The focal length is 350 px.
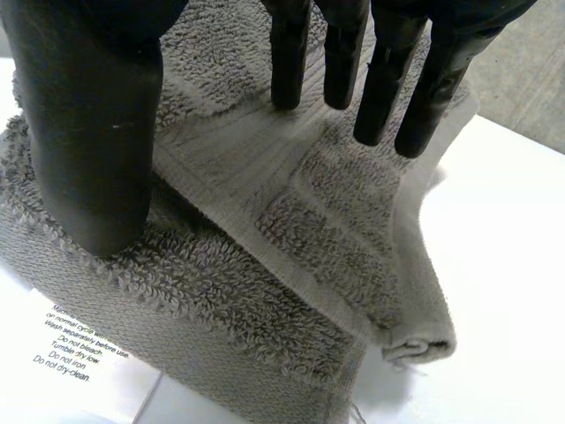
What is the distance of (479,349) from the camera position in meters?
0.27

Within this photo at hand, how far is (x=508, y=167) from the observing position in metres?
0.47

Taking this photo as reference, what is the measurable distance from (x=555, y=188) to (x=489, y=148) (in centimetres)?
9.7

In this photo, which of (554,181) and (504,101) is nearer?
(554,181)

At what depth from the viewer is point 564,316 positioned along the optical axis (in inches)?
12.09

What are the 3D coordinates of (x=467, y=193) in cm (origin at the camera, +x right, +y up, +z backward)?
(22.5, 1.9, -41.4)

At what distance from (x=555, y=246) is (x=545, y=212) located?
0.06 metres

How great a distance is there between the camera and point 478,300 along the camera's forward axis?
0.31 meters

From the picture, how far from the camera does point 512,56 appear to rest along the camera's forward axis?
569mm

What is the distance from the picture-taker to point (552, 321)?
30.2 cm

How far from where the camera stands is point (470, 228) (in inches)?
14.61

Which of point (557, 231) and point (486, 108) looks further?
point (486, 108)

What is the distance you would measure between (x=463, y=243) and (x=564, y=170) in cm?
27.5

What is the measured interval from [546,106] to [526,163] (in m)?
0.14

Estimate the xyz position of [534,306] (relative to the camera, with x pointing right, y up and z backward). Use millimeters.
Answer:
(230, -88, -311)

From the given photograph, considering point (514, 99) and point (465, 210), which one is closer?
point (465, 210)

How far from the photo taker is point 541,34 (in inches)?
21.13
